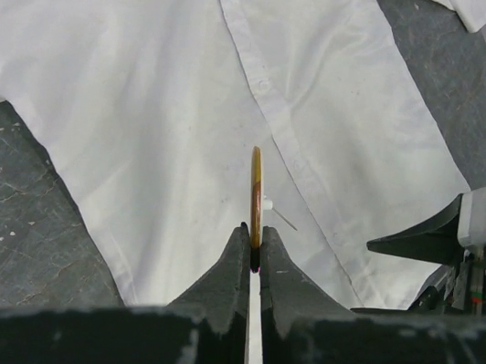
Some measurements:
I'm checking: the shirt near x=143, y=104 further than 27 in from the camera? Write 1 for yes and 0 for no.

0

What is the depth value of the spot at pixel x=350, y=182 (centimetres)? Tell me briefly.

The z-distance from the camera to the spot at pixel x=350, y=182 is 43.8 cm.

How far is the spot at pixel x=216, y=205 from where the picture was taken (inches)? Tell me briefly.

The distance from the camera to the spot at pixel x=216, y=205 is 14.0 in.

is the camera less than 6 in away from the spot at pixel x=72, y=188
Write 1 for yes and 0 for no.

0

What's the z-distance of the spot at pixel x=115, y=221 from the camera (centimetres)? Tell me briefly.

The camera is separated from the spot at pixel x=115, y=221 by 31.0 cm.

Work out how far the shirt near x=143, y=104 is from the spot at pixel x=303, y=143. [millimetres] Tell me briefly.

Straight-line distance, the shirt near x=143, y=104 to the spot at pixel x=303, y=143: 164 mm.

